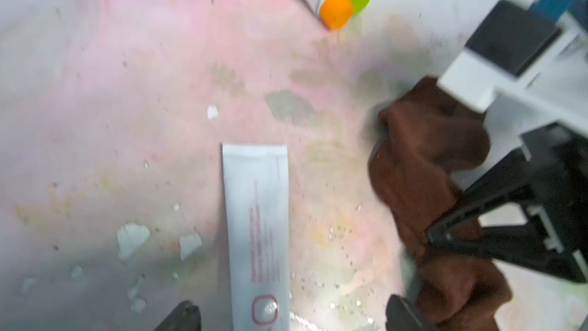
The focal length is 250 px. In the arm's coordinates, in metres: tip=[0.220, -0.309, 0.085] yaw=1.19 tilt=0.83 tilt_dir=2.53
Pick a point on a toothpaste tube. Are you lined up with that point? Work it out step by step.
Toothpaste tube: at (256, 250)
Spot straight below the gripper: (266, 276)
Gap right in the picture ≈ -0.007 m
Gap up in the picture ≈ 0.015 m
Picture right, in the arm's axes = (cos(yaw), sin(yaw)) = (cos(1.19), sin(1.19)) = (0.372, 0.928)
Picture up, in the arm's axes = (-sin(yaw), cos(yaw)) = (-0.928, 0.372)
Move = gap right × picture right + gap up × picture up = -0.007 × (0.372, 0.928) + 0.015 × (-0.928, 0.372) = (-0.017, -0.001) m
New position = tip + move = (0.220, -0.309) + (-0.017, -0.001) = (0.203, -0.310) m
Distance to move = √((-0.017)² + (-0.001)²) = 0.017 m
Lined up (within 0.02 m)? 0.017 < 0.02, so yes
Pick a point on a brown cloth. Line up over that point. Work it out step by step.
Brown cloth: at (425, 153)
Spot straight below the gripper: (266, 276)
Gap right in the picture ≈ 0.119 m
Gap up in the picture ≈ 0.082 m
Picture right, in the arm's axes = (cos(yaw), sin(yaw)) = (cos(1.19), sin(1.19)) = (0.372, 0.928)
Picture up, in the arm's axes = (-sin(yaw), cos(yaw)) = (-0.928, 0.372)
Move = gap right × picture right + gap up × picture up = 0.119 × (0.372, 0.928) + 0.082 × (-0.928, 0.372) = (-0.032, 0.141) m
New position = tip + move = (0.220, -0.309) + (-0.032, 0.141) = (0.188, -0.168) m
Distance to move = √((-0.032)² + 0.141²) = 0.145 m
Already lined up (within 0.02 m)? 0.145 ≥ 0.02, so no
